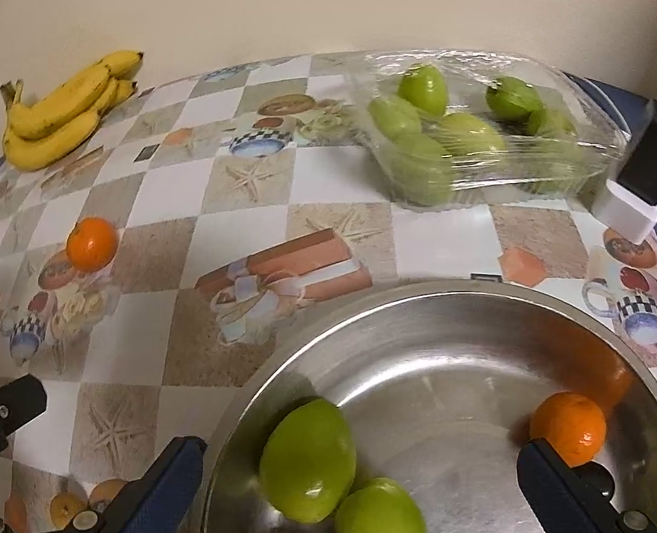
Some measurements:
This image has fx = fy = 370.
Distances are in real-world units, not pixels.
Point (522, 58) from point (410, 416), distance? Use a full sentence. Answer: The distance from point (522, 58) to point (410, 416) is 310 mm.
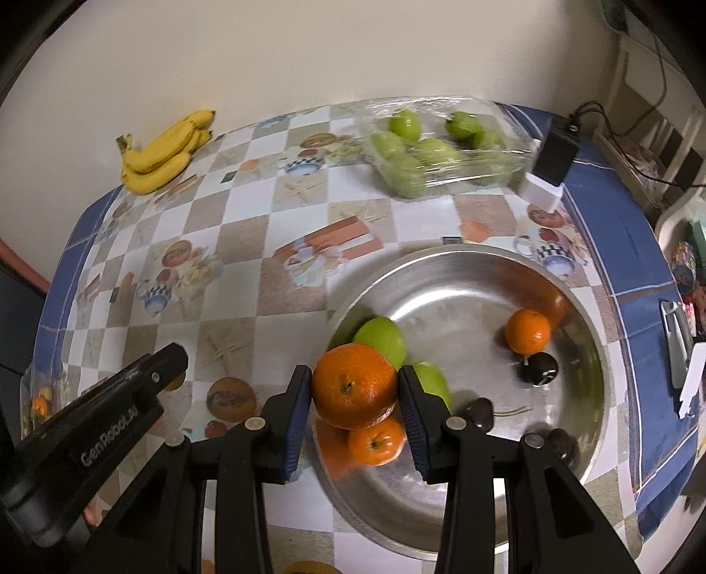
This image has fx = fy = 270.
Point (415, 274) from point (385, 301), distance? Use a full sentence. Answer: The distance from point (415, 274) to point (385, 301) is 32 mm.
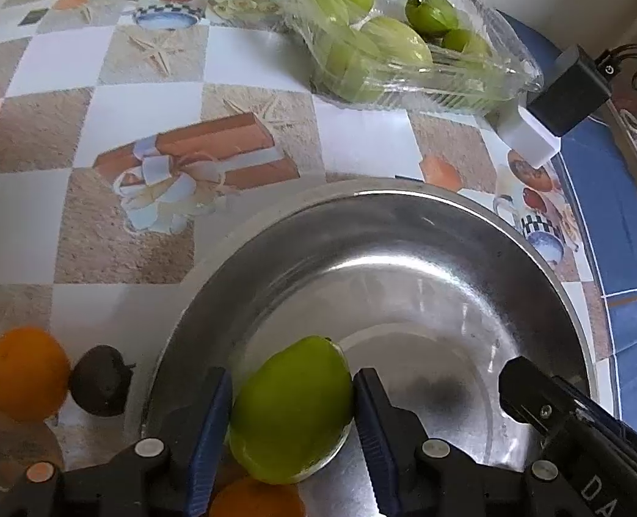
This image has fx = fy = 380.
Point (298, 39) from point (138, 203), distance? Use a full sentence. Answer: The distance from point (298, 39) to point (138, 203) is 166 mm.
